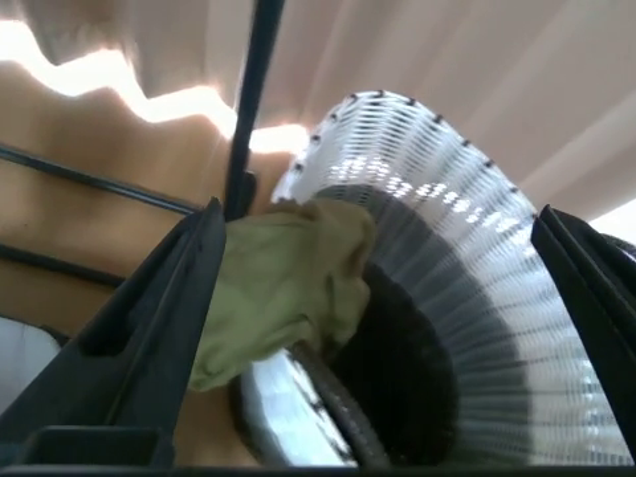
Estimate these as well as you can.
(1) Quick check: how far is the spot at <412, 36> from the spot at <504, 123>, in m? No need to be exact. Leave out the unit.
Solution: 0.24
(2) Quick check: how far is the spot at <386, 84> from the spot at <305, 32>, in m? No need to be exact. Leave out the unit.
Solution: 0.15
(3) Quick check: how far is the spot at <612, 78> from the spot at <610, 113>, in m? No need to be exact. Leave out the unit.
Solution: 0.06
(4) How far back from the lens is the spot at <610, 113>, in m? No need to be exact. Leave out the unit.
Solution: 0.63
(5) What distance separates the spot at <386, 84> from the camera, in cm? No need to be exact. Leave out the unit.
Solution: 66
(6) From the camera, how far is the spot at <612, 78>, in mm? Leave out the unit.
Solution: 582
